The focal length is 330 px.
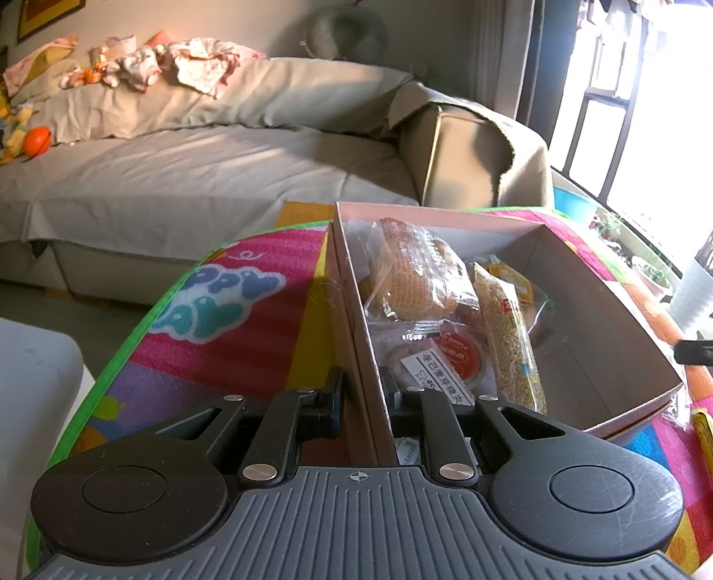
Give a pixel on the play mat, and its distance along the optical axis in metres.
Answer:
(250, 339), 0.210 metres

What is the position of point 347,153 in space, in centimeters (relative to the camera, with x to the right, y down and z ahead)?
(-3.1, -38.8, 86.6)

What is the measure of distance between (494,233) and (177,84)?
51.39 inches

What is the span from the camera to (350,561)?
37 millimetres

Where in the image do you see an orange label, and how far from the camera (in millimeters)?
[459, 357], 189 millimeters

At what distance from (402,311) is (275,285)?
11.0cm

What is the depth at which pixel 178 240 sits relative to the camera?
0.690 m

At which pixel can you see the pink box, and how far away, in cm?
(602, 308), 19.2 cm

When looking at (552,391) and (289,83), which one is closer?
(552,391)

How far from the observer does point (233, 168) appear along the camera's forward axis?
698 mm

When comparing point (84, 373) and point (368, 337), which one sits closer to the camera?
point (368, 337)

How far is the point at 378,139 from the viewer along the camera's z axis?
106.0 centimetres

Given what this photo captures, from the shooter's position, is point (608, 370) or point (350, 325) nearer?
point (350, 325)

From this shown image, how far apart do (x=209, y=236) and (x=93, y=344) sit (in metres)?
0.499

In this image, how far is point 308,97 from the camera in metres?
1.037

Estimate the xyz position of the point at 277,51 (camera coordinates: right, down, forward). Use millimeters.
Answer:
(-334, -998, 1078)

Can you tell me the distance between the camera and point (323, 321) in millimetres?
234

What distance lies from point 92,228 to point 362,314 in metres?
0.897

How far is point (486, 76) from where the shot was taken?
860mm

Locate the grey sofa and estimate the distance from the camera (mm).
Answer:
[201, 165], 701 mm

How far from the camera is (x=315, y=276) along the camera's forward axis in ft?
0.896

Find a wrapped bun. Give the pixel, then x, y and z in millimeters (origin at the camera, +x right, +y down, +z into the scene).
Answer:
(412, 272), at (32, -13, 199)
